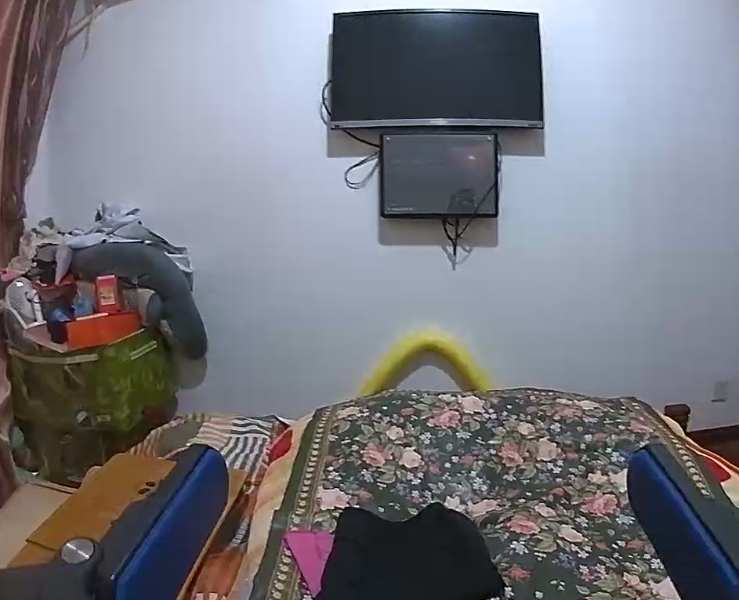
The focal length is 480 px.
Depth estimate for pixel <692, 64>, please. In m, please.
1.41 metres

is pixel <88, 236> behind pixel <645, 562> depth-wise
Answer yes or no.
Yes

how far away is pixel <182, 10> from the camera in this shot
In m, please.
1.60 metres

